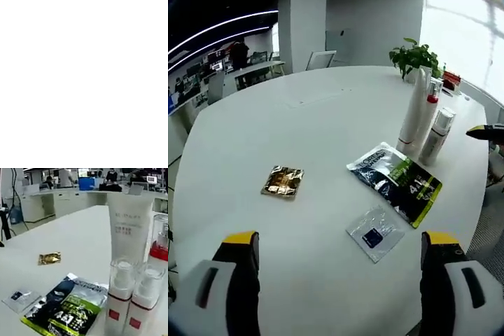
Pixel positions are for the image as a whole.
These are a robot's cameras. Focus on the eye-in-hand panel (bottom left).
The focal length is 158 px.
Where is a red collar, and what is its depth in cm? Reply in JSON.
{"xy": [164, 253], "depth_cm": 16.1}
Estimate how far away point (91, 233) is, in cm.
61.0
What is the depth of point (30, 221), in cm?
369.1
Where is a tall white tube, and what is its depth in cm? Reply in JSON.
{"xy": [129, 230], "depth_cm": 18.6}
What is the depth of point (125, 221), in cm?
18.5
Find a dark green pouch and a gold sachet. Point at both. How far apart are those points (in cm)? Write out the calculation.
Dark green pouch: pixel (65, 311), depth ≈ 27.0 cm
Gold sachet: pixel (50, 259), depth ≈ 45.2 cm
Gap in the image plane ≈ 11.5 cm
Depth gap = 45.2 − 27.0 = 18.2 cm
Straight-line distance = √(gap in the image plane² + depth gap²) = √(11.5² + 18.2²) = 21.5 cm
